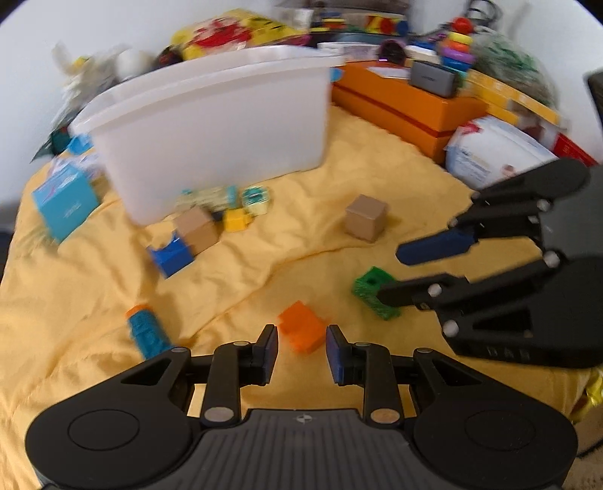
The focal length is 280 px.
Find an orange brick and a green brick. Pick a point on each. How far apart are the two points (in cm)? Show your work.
Orange brick: at (303, 332), depth: about 18.3 cm
Green brick: at (369, 287), depth: about 20.0 cm
Gap in the image plane: about 5.6 cm
Depth gap = 20.0 - 18.3 = 1.7 cm
Straight-line distance = sqrt(gap in the image plane^2 + depth gap^2) = sqrt(5.6^2 + 1.7^2) = 5.9 cm
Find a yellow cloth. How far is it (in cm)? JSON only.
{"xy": [94, 302], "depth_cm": 20.7}
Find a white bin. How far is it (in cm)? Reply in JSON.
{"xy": [211, 132], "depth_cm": 23.2}
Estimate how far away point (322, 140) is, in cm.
30.3
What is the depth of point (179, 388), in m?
0.074
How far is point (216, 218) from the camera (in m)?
0.257
